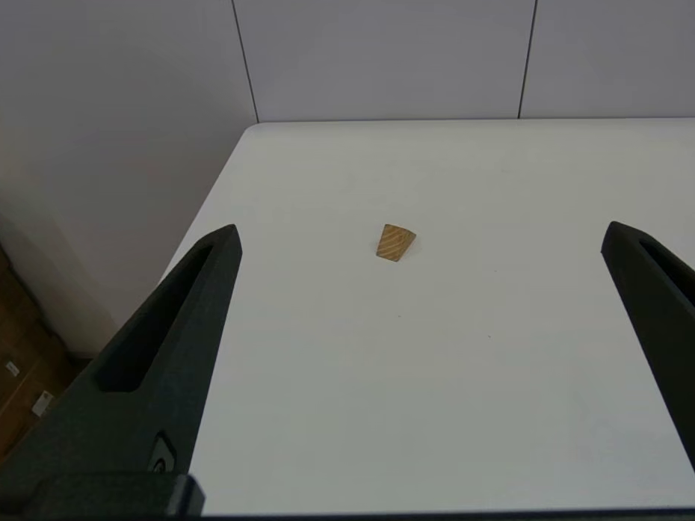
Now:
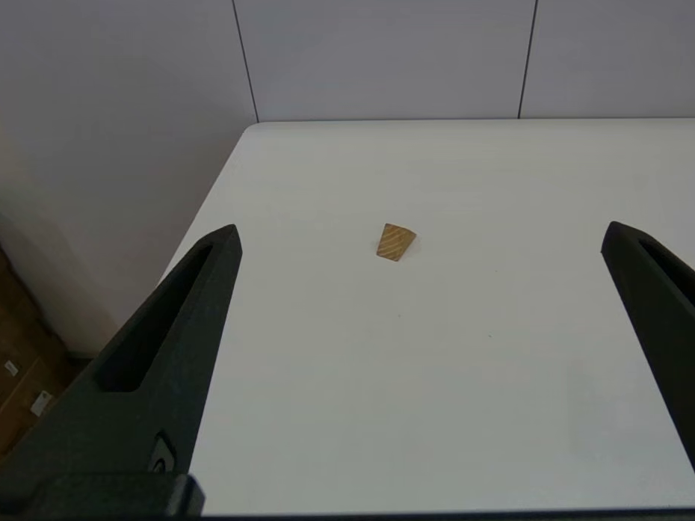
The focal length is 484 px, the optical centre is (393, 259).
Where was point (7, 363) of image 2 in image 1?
[8, 364]
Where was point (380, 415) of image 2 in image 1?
[380, 416]
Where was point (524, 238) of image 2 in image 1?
[524, 239]
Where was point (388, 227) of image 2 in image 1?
[387, 228]
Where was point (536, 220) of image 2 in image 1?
[535, 221]
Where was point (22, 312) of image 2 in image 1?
[23, 313]
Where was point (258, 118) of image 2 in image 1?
[258, 118]
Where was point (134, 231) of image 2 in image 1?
[135, 232]
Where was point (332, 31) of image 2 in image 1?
[331, 32]
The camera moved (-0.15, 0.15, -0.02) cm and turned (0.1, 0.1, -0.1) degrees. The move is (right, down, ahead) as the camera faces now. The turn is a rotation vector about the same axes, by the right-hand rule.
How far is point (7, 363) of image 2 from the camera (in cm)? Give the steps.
Same point in image 1: (8, 364)
Lens distortion: small
With the camera's turn undone = (8, 364) rotated by (-0.1, -0.1, 0.1) degrees = (6, 364)
Shift in x = 6 - 7 = -1 px, too small to triangulate
Depth by eye ≈ 103.5 cm
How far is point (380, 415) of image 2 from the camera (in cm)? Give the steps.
Same point in image 1: (380, 416)
Lens distortion: small
With the camera's turn undone = (380, 416) rotated by (-0.1, -0.1, 0.1) degrees = (379, 417)
Shift in y = 417 - 415 = 2 px, too small to triangulate
Depth by eye ≈ 35.8 cm
